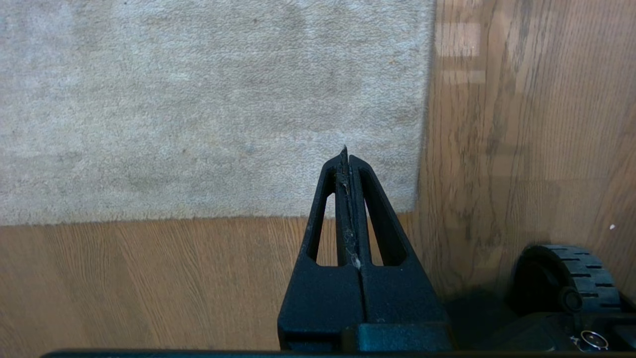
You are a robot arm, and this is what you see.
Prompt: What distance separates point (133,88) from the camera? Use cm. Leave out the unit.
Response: 43.9

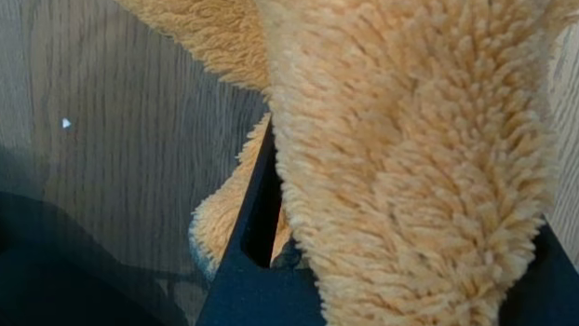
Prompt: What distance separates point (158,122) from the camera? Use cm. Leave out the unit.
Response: 49.2

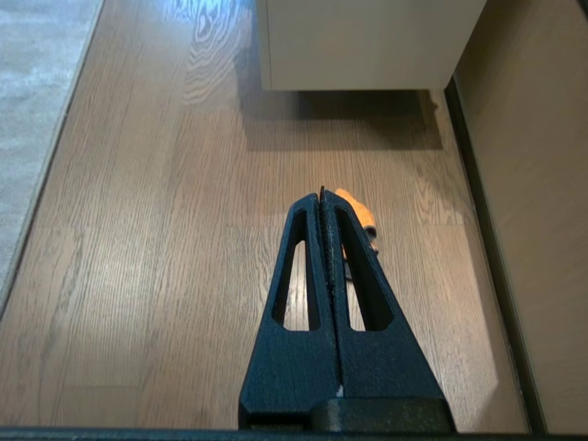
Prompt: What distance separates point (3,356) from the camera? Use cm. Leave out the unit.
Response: 67.1

